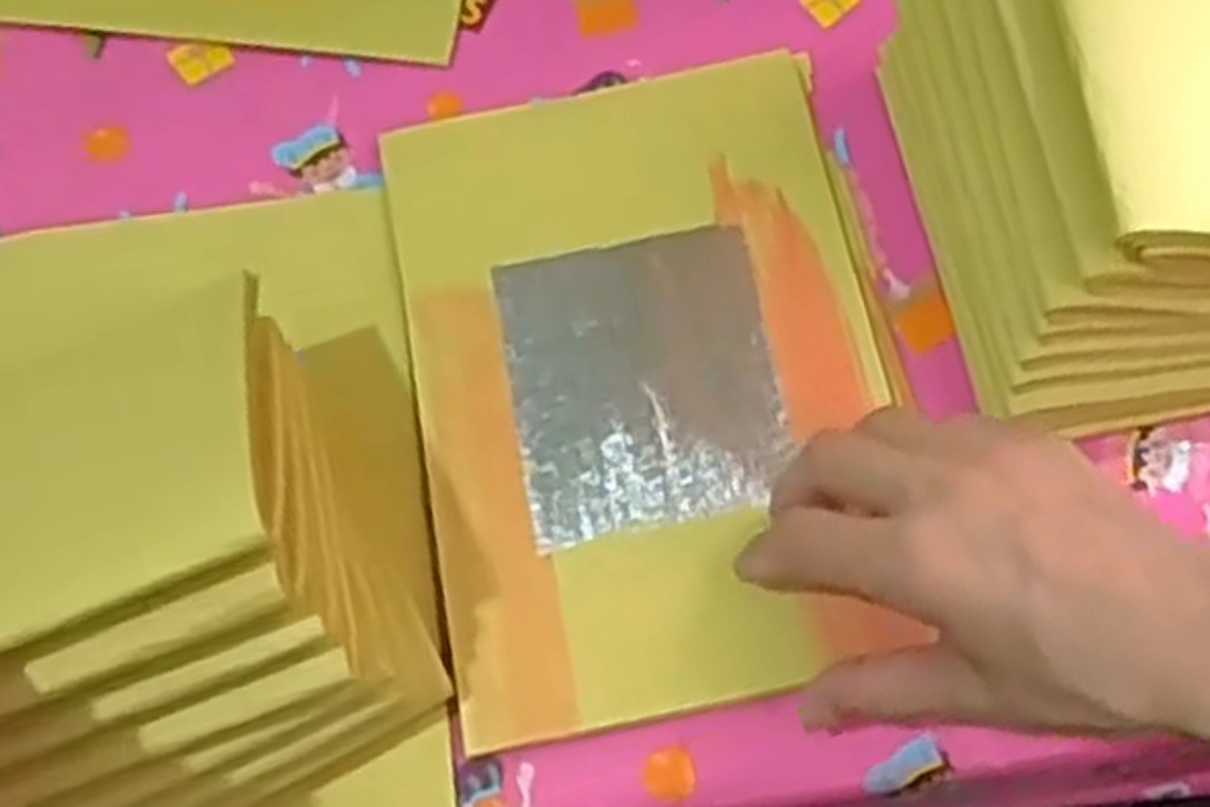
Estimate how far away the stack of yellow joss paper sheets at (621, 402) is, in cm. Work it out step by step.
Endpoints: (586, 92), (711, 706)
Real size ≈ 22.1 cm
Apparent size = √((711 − 586)² + (706 − 92)²) = 627 px
Focal length ≈ 1350 px
Distance = focal length × real size ÷ apparent size = 1350 × 22.1 ÷ 627 = 47.6 cm
